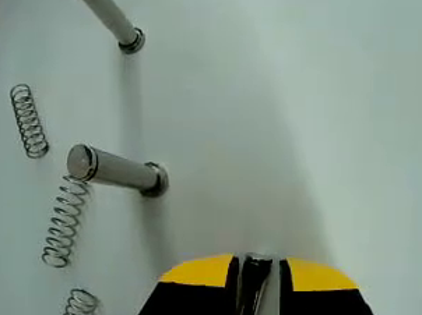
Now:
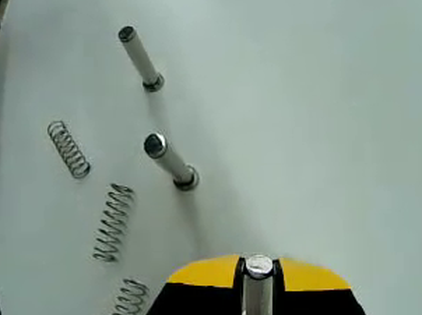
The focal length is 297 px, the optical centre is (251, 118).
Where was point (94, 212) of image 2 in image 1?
[47, 204]
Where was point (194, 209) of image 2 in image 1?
[158, 223]
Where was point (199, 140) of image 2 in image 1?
[176, 128]
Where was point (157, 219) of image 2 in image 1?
[113, 225]
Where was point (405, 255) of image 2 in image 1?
out of view
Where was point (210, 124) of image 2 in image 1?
[194, 108]
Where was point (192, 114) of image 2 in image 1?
[172, 91]
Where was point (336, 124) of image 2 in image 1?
[369, 133]
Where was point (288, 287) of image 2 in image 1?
on the gripper
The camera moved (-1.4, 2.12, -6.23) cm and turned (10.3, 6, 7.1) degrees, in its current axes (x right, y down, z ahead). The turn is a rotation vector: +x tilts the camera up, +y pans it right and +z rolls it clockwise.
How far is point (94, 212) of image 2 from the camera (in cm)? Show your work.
Match in image 1: (47, 204)
Lens distortion: too large to triangulate
Depth ~ 17.6 cm
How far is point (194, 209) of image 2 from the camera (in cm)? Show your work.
Match in image 1: (158, 223)
Lens distortion: too large to triangulate
Depth ~ 17.6 cm
